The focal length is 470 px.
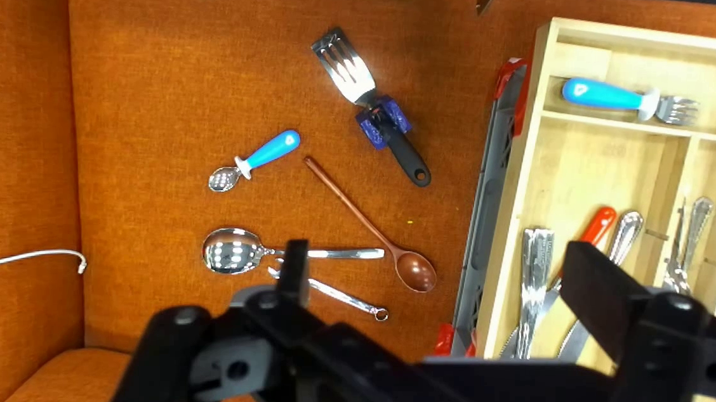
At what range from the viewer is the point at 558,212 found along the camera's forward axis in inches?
19.00

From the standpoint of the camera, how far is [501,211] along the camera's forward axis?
19.01 inches

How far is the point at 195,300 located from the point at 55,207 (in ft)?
0.70

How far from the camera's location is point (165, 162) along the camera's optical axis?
589mm

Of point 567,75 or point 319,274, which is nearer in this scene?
point 567,75

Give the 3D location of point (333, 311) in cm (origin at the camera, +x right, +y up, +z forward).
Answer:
(-3.3, -14.9, 62.7)

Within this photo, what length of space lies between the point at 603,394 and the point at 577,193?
43.7cm

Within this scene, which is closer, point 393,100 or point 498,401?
point 498,401

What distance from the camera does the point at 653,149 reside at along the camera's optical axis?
1.536ft

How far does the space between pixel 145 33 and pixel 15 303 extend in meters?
0.37

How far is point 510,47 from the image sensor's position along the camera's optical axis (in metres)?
0.57

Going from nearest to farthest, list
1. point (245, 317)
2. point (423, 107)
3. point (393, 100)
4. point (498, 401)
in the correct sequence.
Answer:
point (498, 401), point (245, 317), point (393, 100), point (423, 107)

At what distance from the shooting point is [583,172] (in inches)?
18.71

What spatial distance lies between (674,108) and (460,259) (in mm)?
287

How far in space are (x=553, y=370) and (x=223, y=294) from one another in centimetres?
57.9

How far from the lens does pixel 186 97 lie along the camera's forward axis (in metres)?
0.58

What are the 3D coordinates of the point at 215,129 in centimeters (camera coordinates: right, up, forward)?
(-17.9, 9.1, 58.3)

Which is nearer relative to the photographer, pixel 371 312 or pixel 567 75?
pixel 567 75

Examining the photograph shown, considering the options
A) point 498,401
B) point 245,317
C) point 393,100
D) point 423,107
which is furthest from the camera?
point 423,107

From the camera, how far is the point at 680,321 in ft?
0.36

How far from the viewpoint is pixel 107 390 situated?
1.920 feet

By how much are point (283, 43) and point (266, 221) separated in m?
0.22

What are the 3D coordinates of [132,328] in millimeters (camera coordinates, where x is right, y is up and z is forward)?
(-313, -177, 642)
